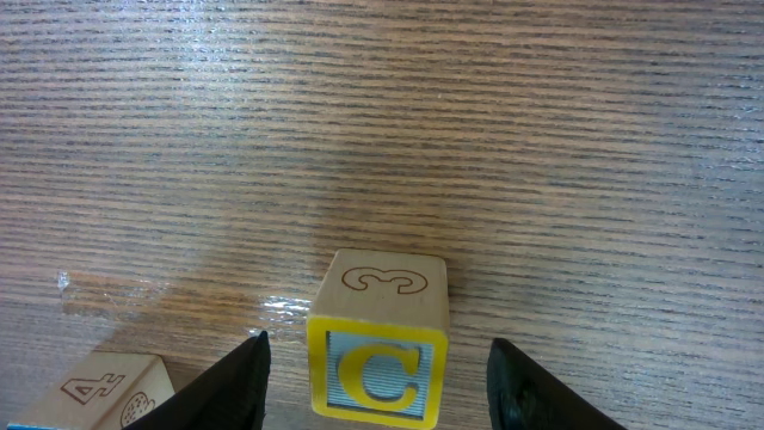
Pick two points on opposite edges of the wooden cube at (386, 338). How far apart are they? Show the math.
Actual span ~ 2.9 cm
Edge pixels: (307, 331), (446, 344)
Span in pixels = sqrt((446 - 307)**2 + (344 - 331)**2) = 140 px
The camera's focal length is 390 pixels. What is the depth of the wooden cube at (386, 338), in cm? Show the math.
Depth = focal length * actual span / span in pixels = 390 * 2.9 / 140 = 8.1 cm
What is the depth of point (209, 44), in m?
0.091
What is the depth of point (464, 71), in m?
0.086
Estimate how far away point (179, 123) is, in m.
0.100
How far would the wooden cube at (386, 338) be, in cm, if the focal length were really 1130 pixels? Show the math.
Depth = focal length * actual span / span in pixels = 1130 * 2.9 / 140 = 23.4 cm
